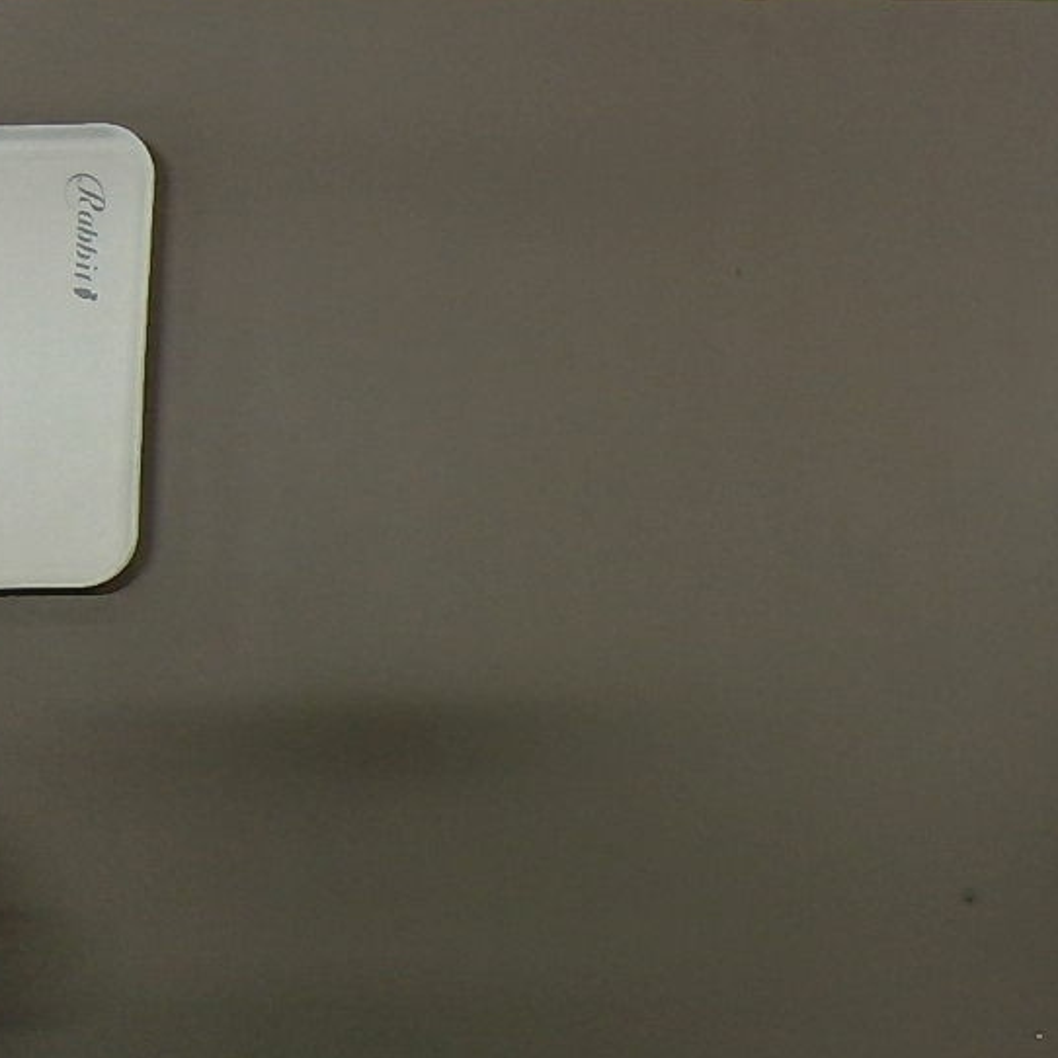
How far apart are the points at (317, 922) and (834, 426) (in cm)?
45.4
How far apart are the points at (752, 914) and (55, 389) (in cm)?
56.1
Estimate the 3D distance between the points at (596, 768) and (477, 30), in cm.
49.7
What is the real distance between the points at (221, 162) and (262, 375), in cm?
14.6
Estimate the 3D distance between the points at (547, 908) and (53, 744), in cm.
32.8
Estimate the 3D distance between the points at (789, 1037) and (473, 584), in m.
0.344
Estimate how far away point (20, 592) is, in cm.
84.9
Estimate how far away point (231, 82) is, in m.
0.890
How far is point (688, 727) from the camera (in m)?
0.847
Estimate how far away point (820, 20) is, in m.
0.895
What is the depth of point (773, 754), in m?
0.844
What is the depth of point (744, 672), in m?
0.849
